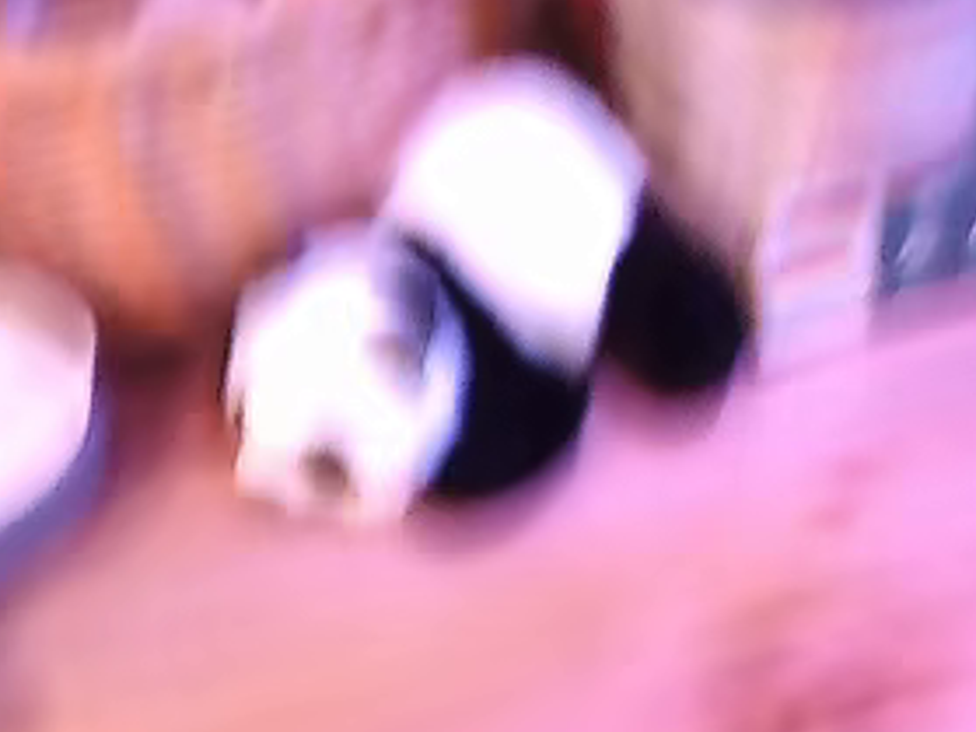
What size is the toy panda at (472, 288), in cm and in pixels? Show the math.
Physical size ≈ 14.5 cm
Edge pixels: (228, 404), (658, 200)
Apparent size = √((658 - 228)² + (404 - 200)²) = 476 px
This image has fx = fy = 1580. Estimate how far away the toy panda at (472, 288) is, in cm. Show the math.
Distance = focal length × physical size / apparent size = 1580 × 14.5 / 476 = 48.1 cm
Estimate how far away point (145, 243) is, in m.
0.488
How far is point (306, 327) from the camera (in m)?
0.443
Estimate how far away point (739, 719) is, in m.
0.395
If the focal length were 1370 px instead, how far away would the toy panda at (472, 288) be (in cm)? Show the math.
Distance = focal length × physical size / apparent size = 1370 × 14.5 / 476 = 41.7 cm
